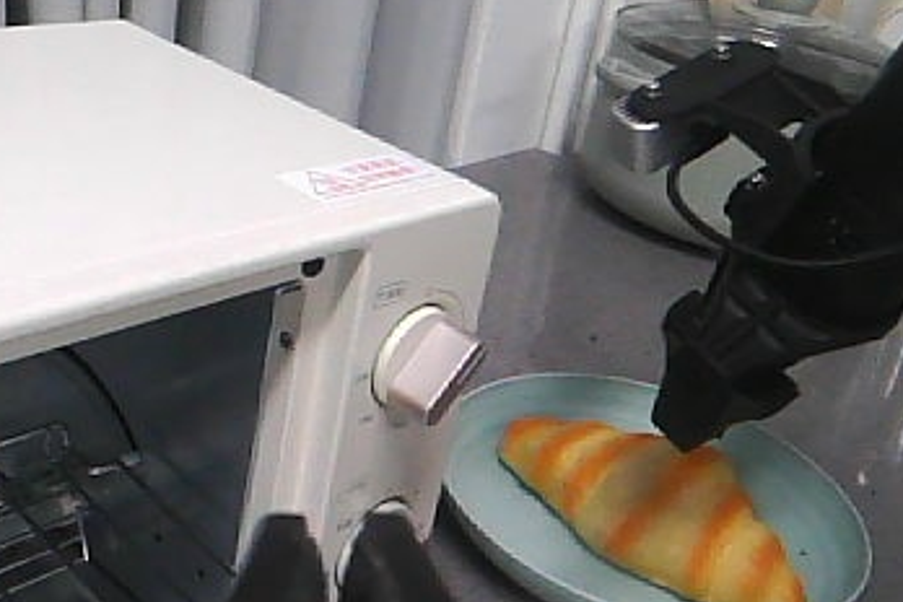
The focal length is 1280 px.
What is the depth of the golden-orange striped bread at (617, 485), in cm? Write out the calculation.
Actual span ≈ 13.9 cm
Opposite edges: (503, 433), (789, 563)
Span in pixels = √((789 - 503)² + (563 - 433)²) = 314 px
Depth = focal length × actual span / span in pixels = 1280 × 13.9 / 314 = 56.7 cm
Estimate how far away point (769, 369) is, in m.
0.49
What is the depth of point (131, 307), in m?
0.31
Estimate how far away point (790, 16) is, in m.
1.03
